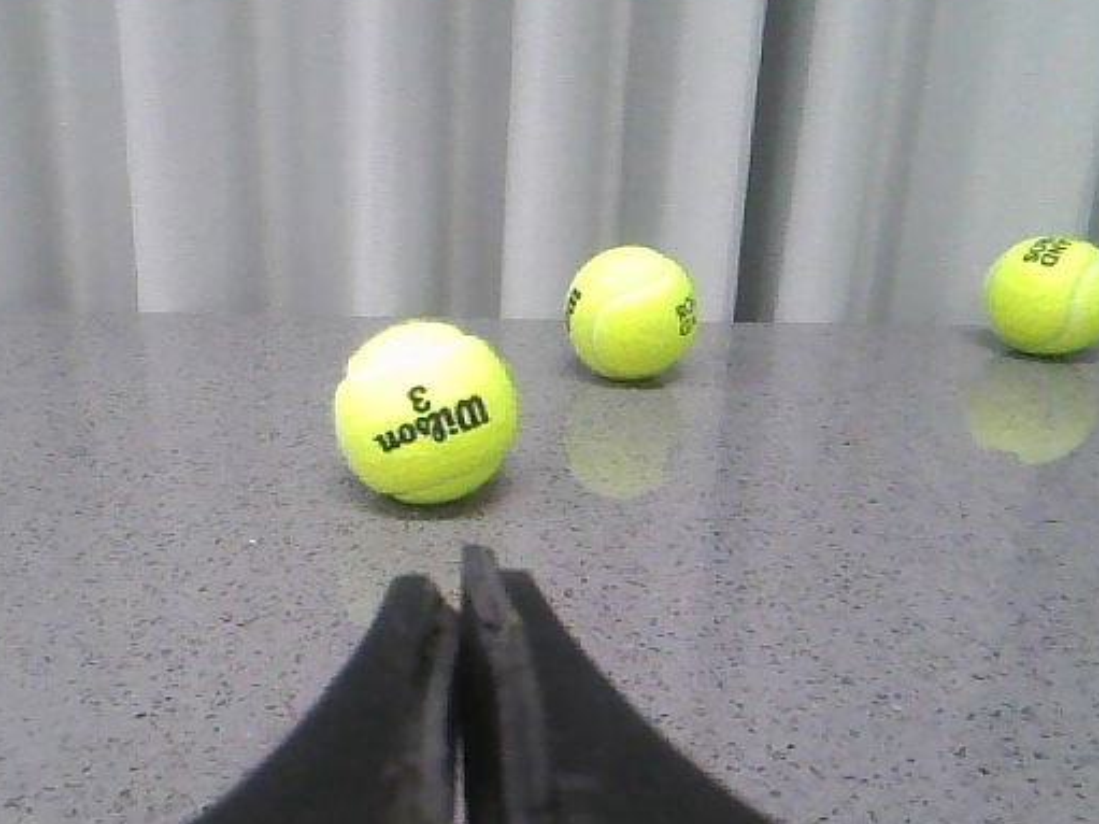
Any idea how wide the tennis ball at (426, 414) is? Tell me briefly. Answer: Looks like 7 centimeters.
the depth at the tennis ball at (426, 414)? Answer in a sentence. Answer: The depth is 37 centimeters.
